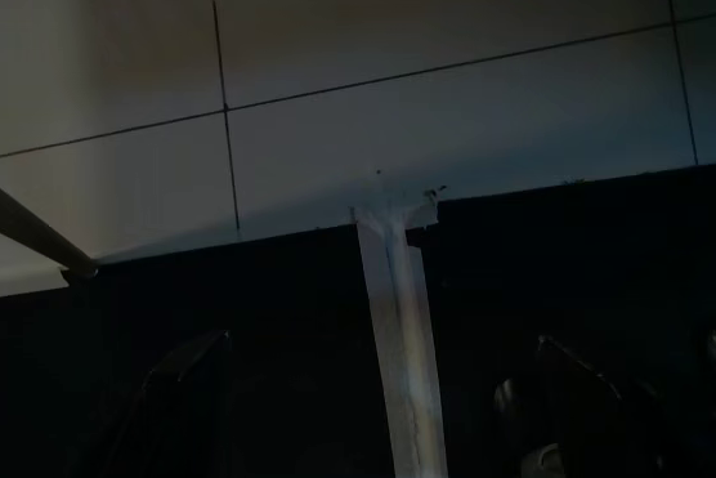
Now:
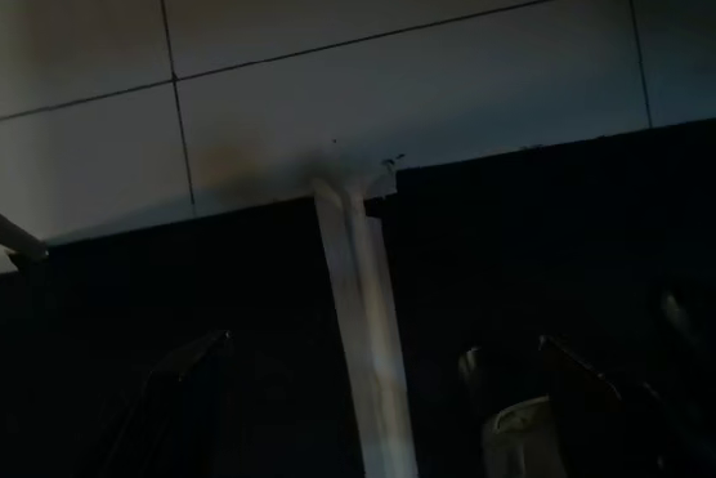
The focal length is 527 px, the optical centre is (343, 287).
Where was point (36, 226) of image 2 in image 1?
[89, 244]
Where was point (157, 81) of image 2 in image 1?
[209, 111]
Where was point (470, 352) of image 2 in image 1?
[507, 381]
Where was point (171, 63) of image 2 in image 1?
[224, 94]
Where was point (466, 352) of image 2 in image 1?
[503, 381]
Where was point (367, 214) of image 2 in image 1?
[408, 243]
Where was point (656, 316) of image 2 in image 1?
[701, 355]
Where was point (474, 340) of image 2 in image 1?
[512, 371]
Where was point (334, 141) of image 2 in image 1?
[377, 171]
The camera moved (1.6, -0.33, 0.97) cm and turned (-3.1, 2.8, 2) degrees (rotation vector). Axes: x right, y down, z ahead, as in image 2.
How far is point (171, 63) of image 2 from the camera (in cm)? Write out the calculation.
In image 1: (224, 94)
Lens distortion: small
With the camera's turn undone = (224, 94) rotated by (3.1, -2.8, -2) degrees = (186, 63)
Shift in x = 186 − 171 = 15 px
Pixels from centre = 186 − 343 = -157 px
Depth = (focal length × move right − pixels from centre × move ahead) ÷ shift = (527 × 1.6 − (-157) × 0.97) ÷ 15 = (843.2 − (-152.29)) ÷ 15 = 995.49 ÷ 15 = 66.4 cm
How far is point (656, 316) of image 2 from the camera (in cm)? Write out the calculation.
In image 1: (701, 355)
Lens distortion: small
With the camera's turn undone = (701, 355) rotated by (3.1, -2.8, -2) degrees = (665, 313)
Shift in x = 665 − 656 = 9 px, too small to triangulate
Estimated depth ≈ 59.3 cm
